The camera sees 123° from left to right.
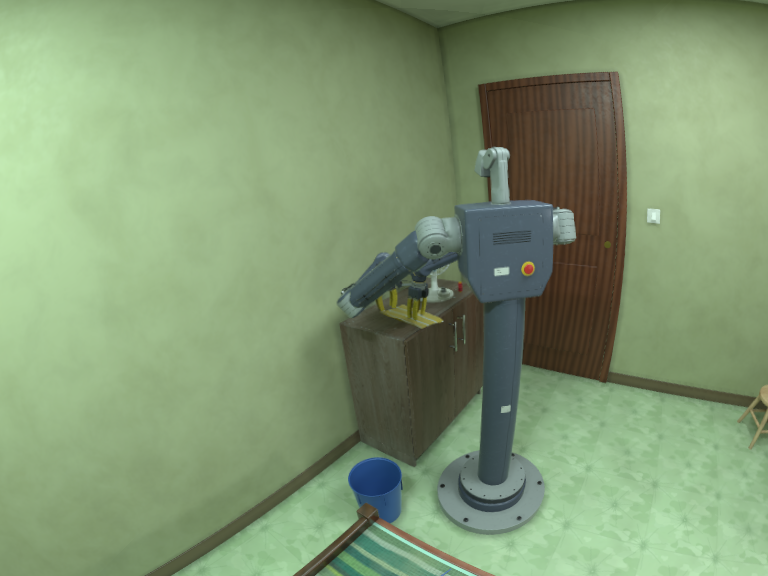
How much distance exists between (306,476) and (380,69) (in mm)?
2292

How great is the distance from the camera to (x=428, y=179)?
2.248 meters

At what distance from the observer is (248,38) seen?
1148 millimetres

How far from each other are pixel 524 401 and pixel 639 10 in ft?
8.646

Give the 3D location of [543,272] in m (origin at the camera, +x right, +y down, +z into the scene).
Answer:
(0.525, -0.051, 1.095)

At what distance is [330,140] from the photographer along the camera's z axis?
62.40 inches

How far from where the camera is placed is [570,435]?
1785 mm

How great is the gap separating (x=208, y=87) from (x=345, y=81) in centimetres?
74.8

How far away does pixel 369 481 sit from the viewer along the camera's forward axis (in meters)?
1.567

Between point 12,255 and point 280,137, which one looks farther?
point 280,137

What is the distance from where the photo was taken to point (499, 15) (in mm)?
1830

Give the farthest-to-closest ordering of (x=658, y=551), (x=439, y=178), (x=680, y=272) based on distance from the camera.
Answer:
(x=439, y=178) > (x=680, y=272) > (x=658, y=551)

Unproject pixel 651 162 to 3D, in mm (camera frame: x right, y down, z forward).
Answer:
(1578, -740, 1599)

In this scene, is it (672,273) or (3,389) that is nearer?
(3,389)

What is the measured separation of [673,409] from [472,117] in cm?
243.9

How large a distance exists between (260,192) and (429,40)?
1.747 m

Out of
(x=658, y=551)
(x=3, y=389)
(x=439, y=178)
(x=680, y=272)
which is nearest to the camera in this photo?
(x=3, y=389)

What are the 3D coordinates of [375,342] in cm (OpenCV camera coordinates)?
(-3.9, 25.3, 164.1)

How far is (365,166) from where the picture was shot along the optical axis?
1.790m

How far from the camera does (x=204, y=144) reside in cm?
112.5

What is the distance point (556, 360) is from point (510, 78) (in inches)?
79.38

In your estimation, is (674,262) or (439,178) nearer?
(674,262)

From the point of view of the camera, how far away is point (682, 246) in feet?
5.296
